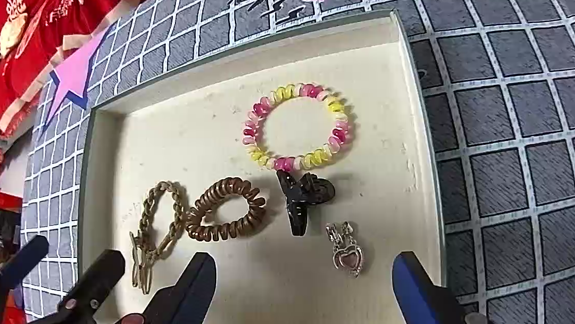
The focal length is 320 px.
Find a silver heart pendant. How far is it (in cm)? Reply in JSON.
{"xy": [348, 256], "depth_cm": 18.1}
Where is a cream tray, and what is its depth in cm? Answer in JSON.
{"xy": [419, 114], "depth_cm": 16.1}
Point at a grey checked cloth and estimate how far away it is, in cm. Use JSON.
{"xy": [544, 134], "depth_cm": 15.6}
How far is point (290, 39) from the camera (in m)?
0.198
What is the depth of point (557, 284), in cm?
13.6
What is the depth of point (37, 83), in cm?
89.1
